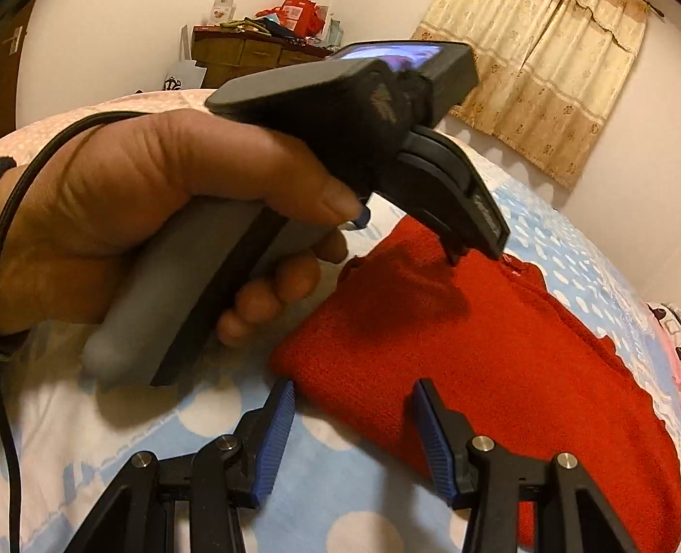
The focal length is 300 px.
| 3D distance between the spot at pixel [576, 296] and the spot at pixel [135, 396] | 497 millimetres |
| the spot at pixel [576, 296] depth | 339 millimetres |
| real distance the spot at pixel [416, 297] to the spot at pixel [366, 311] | 40 millimetres |
